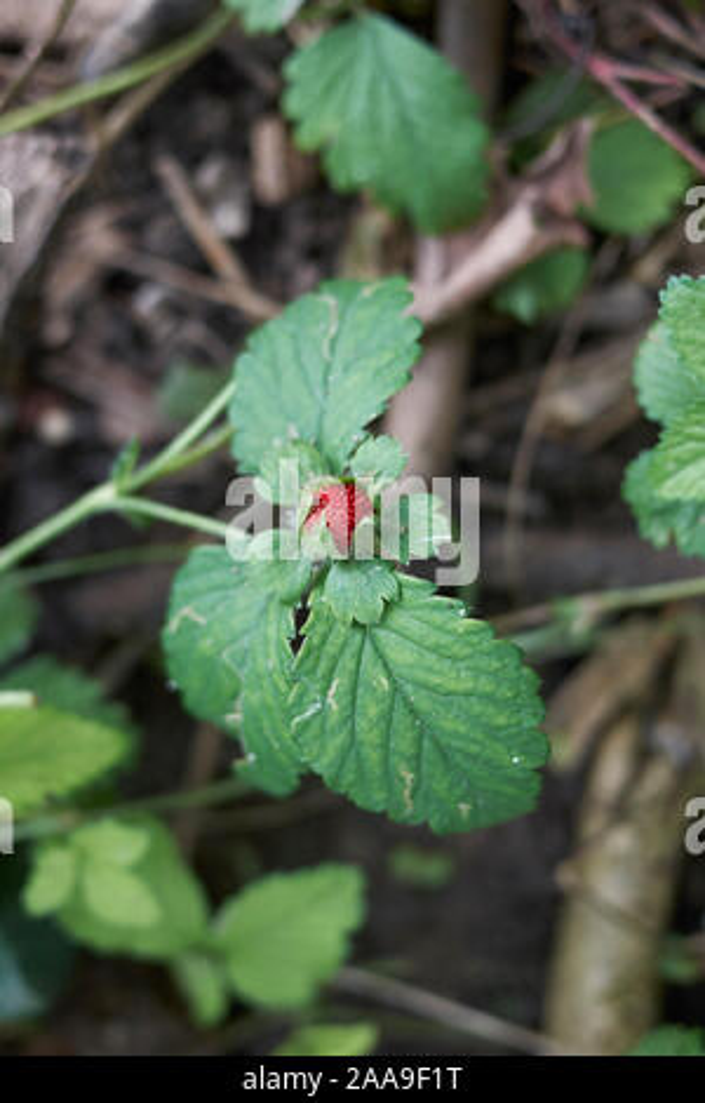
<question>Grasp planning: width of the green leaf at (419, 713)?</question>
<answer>3.0 centimeters</answer>
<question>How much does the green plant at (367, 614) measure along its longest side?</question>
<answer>7.2 centimeters</answer>
